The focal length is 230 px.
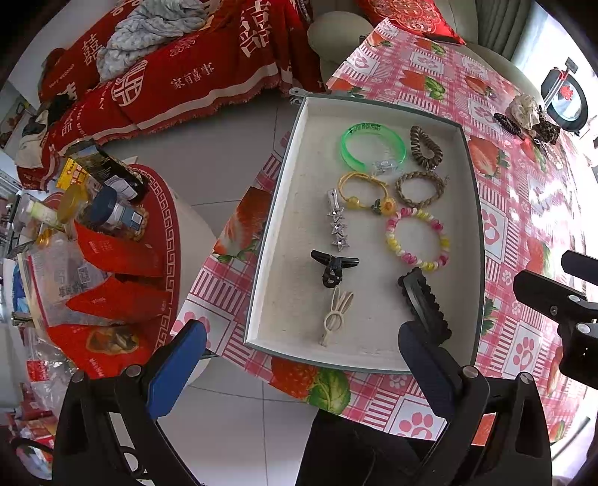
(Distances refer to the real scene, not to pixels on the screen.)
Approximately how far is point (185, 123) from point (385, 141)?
122.6 centimetres

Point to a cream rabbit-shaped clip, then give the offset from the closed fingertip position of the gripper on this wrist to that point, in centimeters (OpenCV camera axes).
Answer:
[336, 316], offset (3.2, 2.1, 7.4)

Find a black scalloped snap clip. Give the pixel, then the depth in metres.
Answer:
(424, 305), 0.192 metres

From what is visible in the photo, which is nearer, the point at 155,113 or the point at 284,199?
the point at 284,199

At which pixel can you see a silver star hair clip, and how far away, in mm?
[336,221], 219 mm

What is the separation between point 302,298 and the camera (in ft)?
0.700

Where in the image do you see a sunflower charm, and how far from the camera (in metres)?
(364, 194), 0.230 metres

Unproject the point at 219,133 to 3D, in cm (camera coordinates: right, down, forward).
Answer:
(-39.9, -59.4, 96.0)

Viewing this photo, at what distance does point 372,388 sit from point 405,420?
5.7 cm

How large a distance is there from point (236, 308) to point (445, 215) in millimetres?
242

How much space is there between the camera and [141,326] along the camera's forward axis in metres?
0.415

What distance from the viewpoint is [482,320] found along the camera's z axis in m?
0.158

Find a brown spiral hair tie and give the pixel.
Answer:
(426, 146)

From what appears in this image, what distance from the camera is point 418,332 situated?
0.300 ft

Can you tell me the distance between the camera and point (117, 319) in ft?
1.046

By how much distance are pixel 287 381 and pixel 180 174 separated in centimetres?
106.0

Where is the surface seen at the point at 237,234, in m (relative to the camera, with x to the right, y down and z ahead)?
(-0.064, -0.021, 0.223)

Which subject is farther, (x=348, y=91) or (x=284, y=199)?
(x=348, y=91)

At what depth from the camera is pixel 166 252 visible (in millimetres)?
466

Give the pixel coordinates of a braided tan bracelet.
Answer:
[421, 189]

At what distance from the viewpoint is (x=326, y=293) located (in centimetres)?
21.1

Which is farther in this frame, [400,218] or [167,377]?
[400,218]

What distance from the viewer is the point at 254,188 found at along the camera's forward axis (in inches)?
9.13
